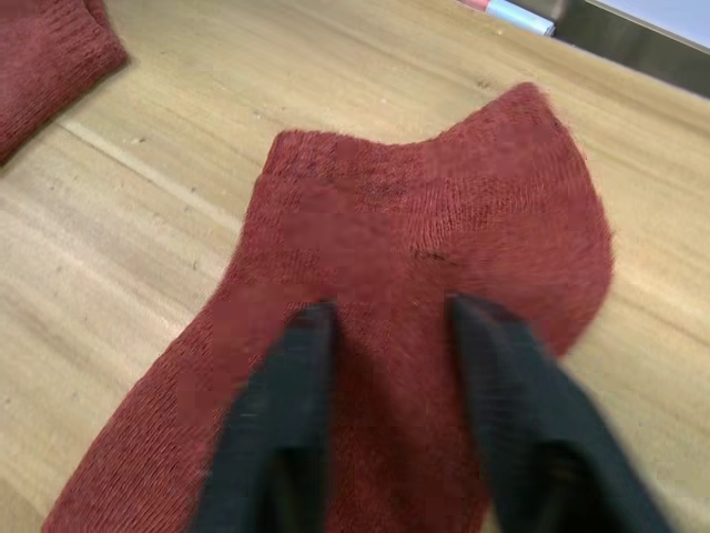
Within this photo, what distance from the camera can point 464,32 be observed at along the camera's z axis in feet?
0.426

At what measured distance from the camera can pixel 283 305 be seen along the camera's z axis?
10.5cm

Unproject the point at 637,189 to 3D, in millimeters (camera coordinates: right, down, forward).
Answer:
(74, -19, 112)

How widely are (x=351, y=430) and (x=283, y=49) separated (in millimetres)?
112

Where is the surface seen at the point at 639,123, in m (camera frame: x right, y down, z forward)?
(0.079, -0.039, 0.119)

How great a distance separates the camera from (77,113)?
131 millimetres

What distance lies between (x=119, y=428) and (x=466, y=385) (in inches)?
3.04

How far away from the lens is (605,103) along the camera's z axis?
0.120m

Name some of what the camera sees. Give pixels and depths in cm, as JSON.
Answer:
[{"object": "red sock", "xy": [444, 212], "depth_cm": 11.0}]

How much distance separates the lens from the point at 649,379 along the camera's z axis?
0.320 feet

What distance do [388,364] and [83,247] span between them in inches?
3.47

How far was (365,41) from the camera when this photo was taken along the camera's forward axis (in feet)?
0.429

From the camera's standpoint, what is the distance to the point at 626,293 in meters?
0.103

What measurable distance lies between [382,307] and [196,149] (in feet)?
0.231

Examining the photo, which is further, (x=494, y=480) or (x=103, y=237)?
(x=103, y=237)

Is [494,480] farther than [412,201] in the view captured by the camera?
No

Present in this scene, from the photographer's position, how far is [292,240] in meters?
0.110

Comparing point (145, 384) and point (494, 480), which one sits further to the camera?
point (145, 384)
